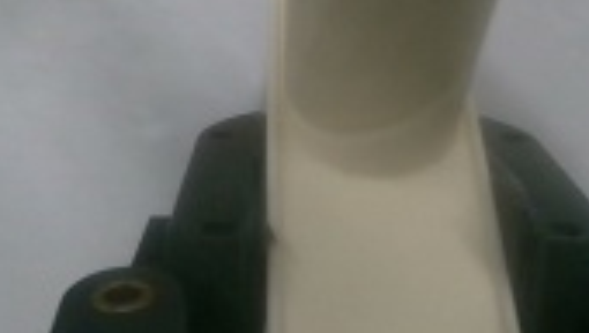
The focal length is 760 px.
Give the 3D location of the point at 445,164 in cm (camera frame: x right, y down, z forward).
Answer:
(1.9, 0.0, 9.4)

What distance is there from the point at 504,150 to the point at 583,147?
0.350ft

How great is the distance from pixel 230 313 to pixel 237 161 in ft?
0.075

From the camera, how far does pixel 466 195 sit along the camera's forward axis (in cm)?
9.1

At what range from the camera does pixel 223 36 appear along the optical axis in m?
0.215

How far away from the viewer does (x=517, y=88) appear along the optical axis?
202 mm

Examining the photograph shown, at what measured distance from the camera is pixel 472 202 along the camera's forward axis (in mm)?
90

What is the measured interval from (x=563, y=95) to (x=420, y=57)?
0.128m

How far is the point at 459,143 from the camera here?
96mm

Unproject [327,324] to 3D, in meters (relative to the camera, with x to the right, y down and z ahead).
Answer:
(0.004, 0.017, 0.081)

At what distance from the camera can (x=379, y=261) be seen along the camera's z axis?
86 millimetres

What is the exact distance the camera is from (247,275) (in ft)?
0.263

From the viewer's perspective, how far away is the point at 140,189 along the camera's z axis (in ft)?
0.642

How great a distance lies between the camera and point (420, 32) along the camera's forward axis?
0.083 metres

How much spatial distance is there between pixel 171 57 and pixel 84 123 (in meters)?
0.030

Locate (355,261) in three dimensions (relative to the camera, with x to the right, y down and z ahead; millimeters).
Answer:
(7, 11, 86)

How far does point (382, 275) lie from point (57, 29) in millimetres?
165
